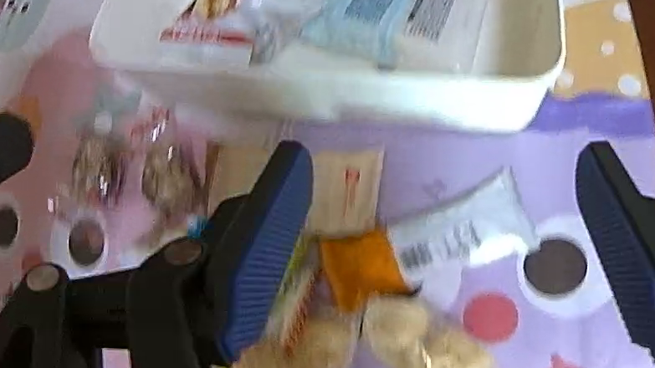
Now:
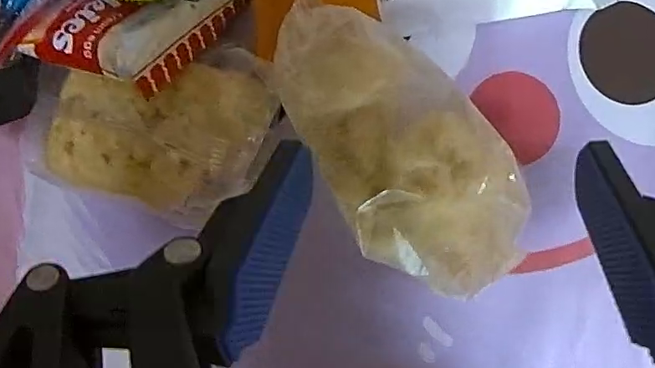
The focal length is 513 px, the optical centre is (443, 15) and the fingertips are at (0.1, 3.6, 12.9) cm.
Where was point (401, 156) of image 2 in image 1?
[432, 359]
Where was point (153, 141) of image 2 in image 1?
out of view
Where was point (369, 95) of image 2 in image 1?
[412, 336]
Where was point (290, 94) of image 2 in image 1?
[374, 341]
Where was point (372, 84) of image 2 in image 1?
[412, 331]
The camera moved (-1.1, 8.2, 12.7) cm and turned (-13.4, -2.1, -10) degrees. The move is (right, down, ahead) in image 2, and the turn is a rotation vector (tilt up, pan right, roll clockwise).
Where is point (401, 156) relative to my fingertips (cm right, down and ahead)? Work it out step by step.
Match in image 1: (432, 359)
Lens distortion: too large to triangulate
Depth by eye ≈ 12.3 cm
Right of the camera = (x - centre x) · depth / focal length = (401 - 443) · 12.3 / 513 = -1.0 cm
Down from the camera = (y - centre y) · depth / focal length = (156 - 15) · 12.3 / 513 = 3.4 cm
From the fingertips = (right, down, depth) - fingertips = (-1.0, 3.4, 12.3) - (0.1, 3.6, 12.9) = (-1.1, -0.2, -0.6) cm
Between the fingers? yes
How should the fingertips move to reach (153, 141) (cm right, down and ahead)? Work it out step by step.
Match in image 1: out of view, so can't triangulate
Depth by eye ≈ 13.8 cm
Right of the camera ≈ -9.1 cm
Down from the camera ≈ 3.9 cm
From the fingertips = (right, down, depth) - fingertips = (-9.1, 3.9, 13.8) - (0.1, 3.6, 12.9) = (-9.2, 0.3, 0.9) cm
Between the fingers? no
